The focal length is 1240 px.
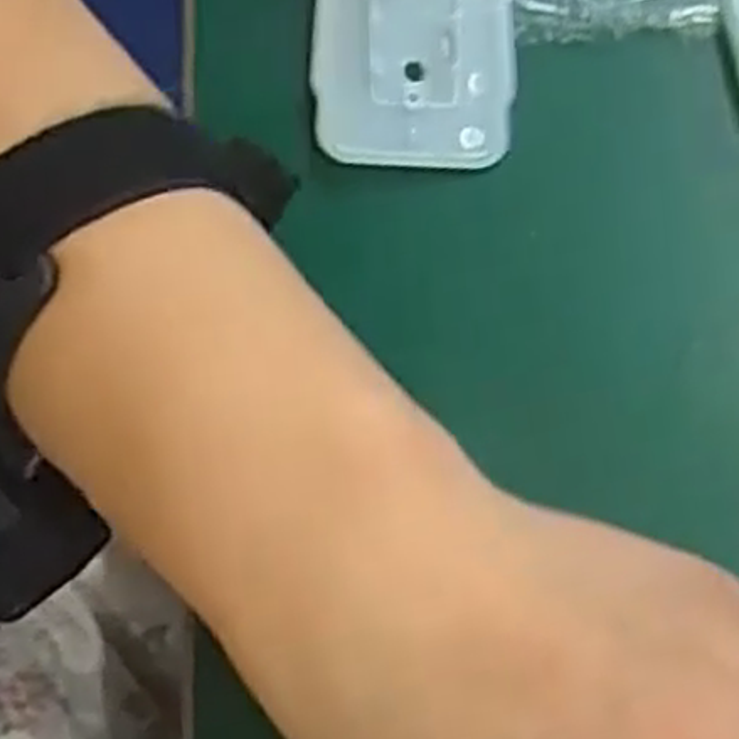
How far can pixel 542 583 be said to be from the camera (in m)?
0.204

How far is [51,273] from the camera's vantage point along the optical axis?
0.223 metres

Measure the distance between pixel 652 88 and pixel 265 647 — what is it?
161 mm

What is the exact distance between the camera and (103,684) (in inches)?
14.95

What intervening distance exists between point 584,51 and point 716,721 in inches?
6.51

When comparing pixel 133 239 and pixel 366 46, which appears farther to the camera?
pixel 366 46

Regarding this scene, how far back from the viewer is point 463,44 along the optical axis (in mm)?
290

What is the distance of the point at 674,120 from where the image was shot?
285 millimetres

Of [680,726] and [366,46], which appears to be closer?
[680,726]

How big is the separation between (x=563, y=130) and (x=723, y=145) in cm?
3.7

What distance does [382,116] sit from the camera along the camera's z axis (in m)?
0.288

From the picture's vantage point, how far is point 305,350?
0.740 ft

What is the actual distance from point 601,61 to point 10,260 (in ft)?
0.476

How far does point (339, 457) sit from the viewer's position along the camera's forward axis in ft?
0.694

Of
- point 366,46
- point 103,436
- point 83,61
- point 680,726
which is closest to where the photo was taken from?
point 680,726

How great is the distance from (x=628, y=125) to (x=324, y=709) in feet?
0.511

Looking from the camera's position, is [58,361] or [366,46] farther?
[366,46]

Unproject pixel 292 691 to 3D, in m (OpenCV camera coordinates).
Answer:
(-0.013, 0.054, 0.206)

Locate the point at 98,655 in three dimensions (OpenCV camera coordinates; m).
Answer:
(-0.083, 0.088, 0.386)

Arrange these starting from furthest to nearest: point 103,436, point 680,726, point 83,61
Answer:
point 83,61, point 103,436, point 680,726

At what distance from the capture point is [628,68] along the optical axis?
28.8 cm

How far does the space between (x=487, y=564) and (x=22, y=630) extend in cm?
21.2

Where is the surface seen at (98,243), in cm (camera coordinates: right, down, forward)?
(-4.7, -2.2, 22.1)
